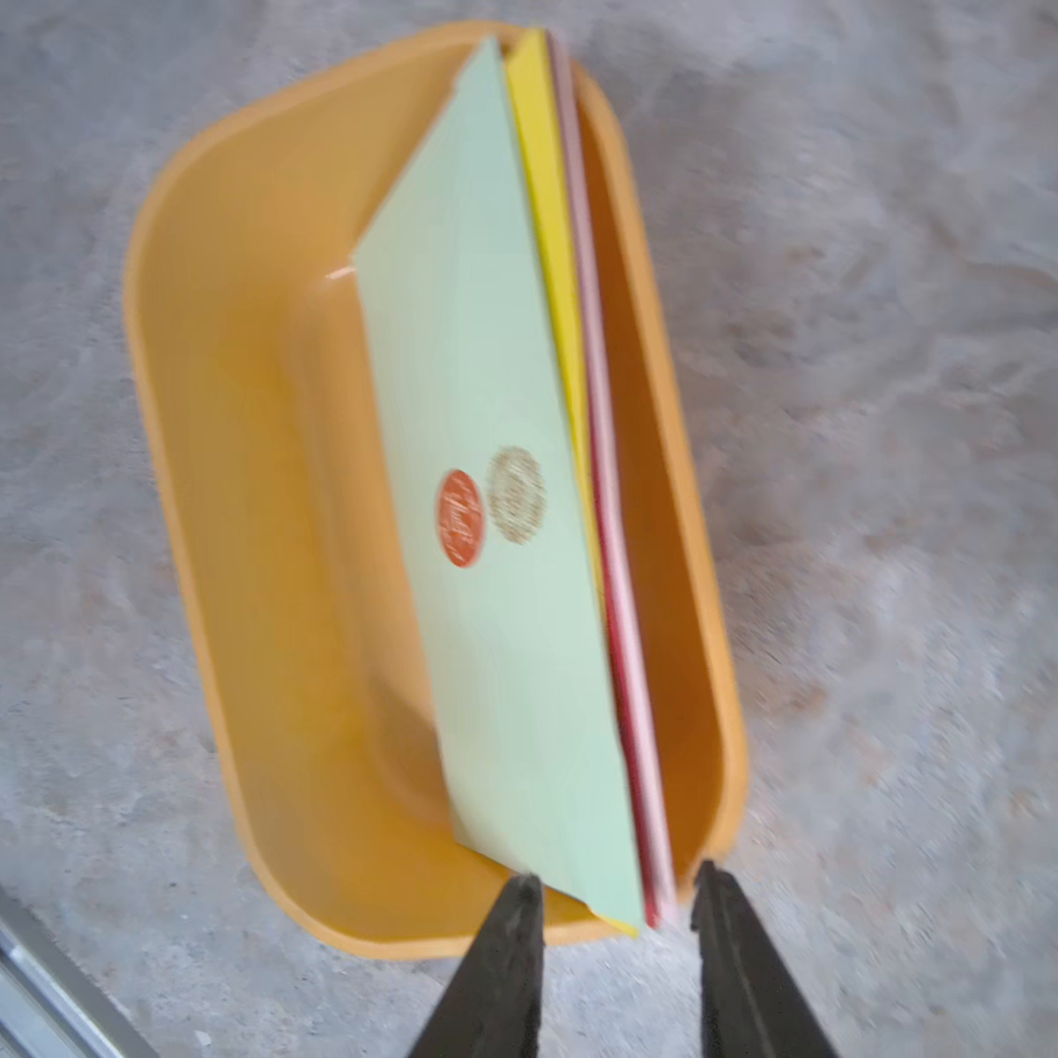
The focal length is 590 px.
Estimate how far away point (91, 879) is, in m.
0.289
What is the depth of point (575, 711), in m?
0.159
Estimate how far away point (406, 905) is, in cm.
20.3
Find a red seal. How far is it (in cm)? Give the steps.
Position in the image: (457, 497)
Edge pixels: (460, 471), (460, 567)
Apparent size = 567 − 471 = 96 px
Real size ≈ 3.0 cm
Depth = focal length × real size / apparent size = 590 × 3.0 / 96 = 18.4 cm
